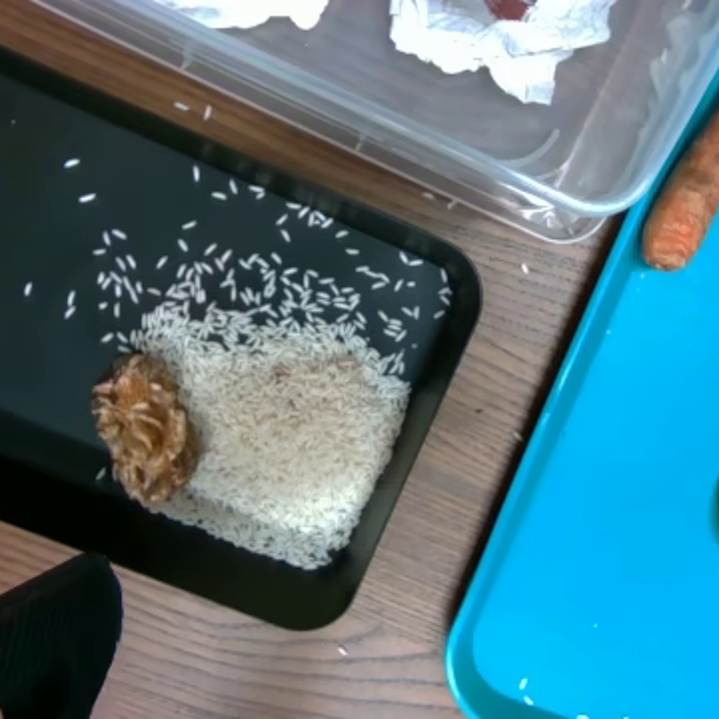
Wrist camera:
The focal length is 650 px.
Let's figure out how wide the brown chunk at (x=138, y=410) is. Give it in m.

0.038 m

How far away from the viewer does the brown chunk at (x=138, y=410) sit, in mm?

I'd say 292 mm.

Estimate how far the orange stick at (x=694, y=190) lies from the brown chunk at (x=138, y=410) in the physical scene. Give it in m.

Straight line: 0.264 m.

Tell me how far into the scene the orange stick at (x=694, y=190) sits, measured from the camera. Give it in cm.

Around 28.0 cm.

